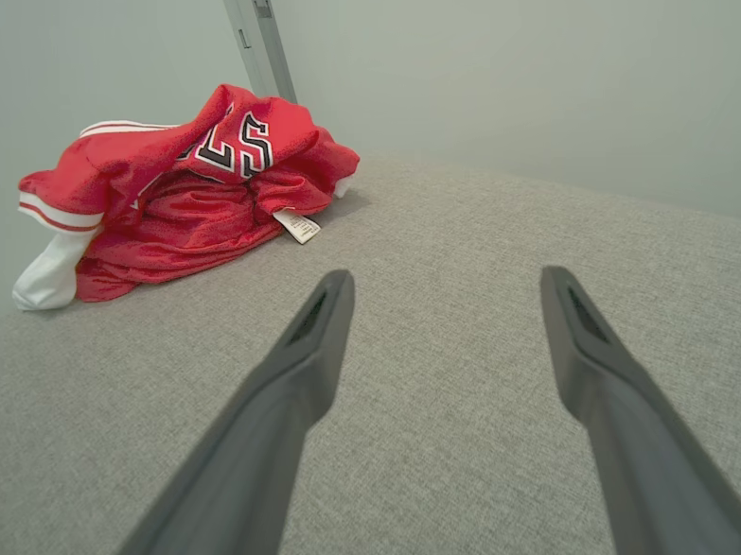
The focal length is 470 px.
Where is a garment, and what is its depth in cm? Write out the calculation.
Location: (158, 198)
Opposite edges: (50, 228), (333, 139)
Span in pixels = sqrt((333 - 50)**2 + (228 - 139)**2) = 297 px
Physical span ~ 20.1 cm
Distance = focal length * physical span / span in pixels = 470 * 20.1 / 297 = 31.8 cm
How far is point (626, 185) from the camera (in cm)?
66.9
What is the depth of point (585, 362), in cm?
8.2
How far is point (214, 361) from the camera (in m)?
0.27
